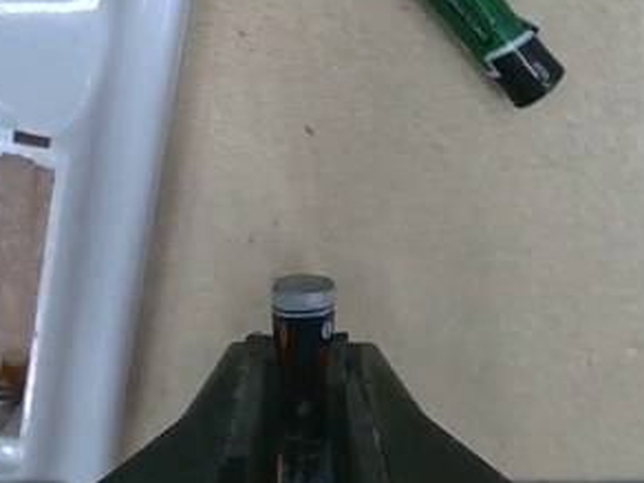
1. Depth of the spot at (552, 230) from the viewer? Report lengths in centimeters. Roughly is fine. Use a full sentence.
Relative to the camera, the spot at (552, 230) sits at a depth of 17 cm.
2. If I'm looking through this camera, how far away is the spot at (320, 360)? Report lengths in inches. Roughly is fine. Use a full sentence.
The camera is separated from the spot at (320, 360) by 5 in.
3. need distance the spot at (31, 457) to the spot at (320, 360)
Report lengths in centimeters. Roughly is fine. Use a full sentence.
The actual distance between the spot at (31, 457) and the spot at (320, 360) is close to 6 cm.
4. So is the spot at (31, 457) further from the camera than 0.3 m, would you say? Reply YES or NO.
NO
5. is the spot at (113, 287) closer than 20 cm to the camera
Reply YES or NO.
YES
